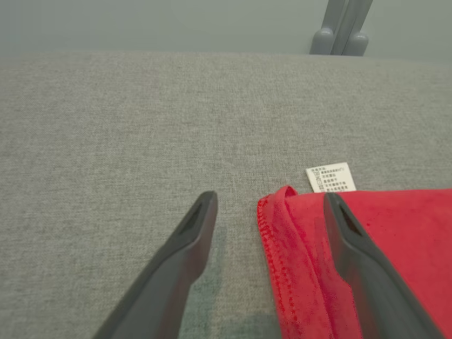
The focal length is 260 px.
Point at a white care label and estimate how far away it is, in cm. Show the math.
Location: (331, 176)
Opposite edges: (309, 182), (351, 176)
Apparent size = sqrt((351 - 309)**2 + (182 - 176)**2) = 42 px
Physical size ~ 2.6 cm
Depth = focal length * physical size / apparent size = 260 * 2.6 / 42 = 16.1 cm
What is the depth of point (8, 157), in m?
0.142
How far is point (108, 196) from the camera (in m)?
0.134
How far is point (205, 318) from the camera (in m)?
0.109
